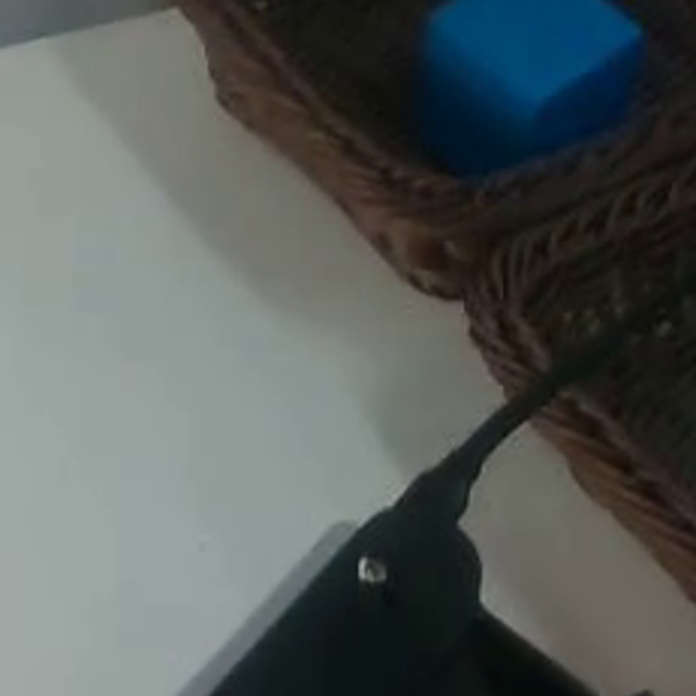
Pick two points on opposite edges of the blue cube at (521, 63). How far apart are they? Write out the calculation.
True size ≈ 7.2 cm
Edges: (419, 115), (621, 14)
Apparent size = √((621 − 419)² + (115 − 14)²) = 226 px
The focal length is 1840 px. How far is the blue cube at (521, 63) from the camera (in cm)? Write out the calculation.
Depth = focal length × true size / apparent size = 1840 × 7.2 / 226 = 58.6 cm
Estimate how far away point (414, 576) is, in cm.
31.5
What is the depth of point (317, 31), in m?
0.659
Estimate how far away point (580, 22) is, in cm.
58.2
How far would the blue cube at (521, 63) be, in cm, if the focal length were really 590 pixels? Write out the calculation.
Depth = focal length × true size / apparent size = 590 × 7.2 / 226 = 18.8 cm
